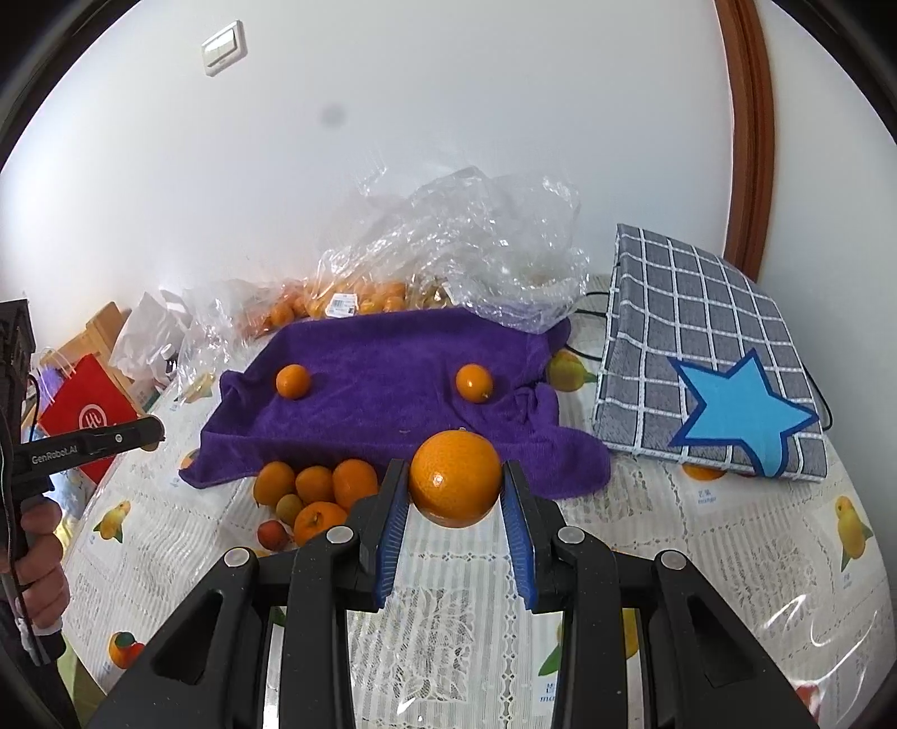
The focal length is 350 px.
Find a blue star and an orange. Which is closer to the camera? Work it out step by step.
Blue star: at (744, 407), depth ~ 22.4 cm
Orange: at (456, 478), depth ~ 10.0 cm
Compare the depths: 10.0 < 22.4
Closer to the camera: orange
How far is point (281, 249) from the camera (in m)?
0.536
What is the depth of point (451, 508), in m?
0.100
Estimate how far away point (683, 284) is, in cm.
33.0
